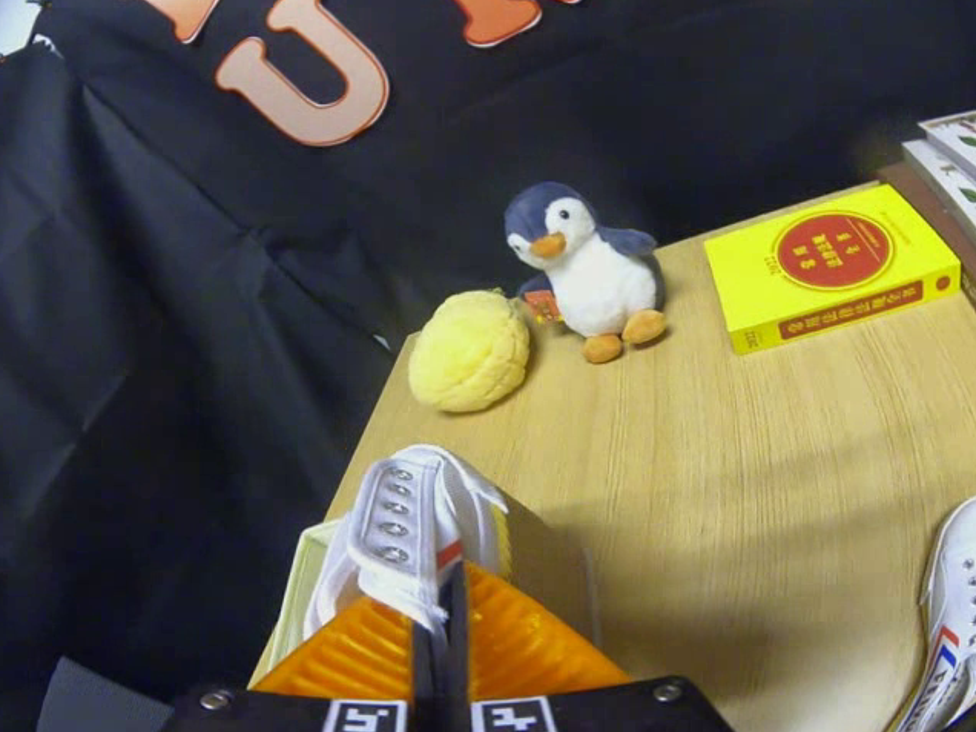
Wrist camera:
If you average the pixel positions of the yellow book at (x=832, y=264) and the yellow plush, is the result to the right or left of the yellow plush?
Right

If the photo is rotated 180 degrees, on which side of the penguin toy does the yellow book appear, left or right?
Left

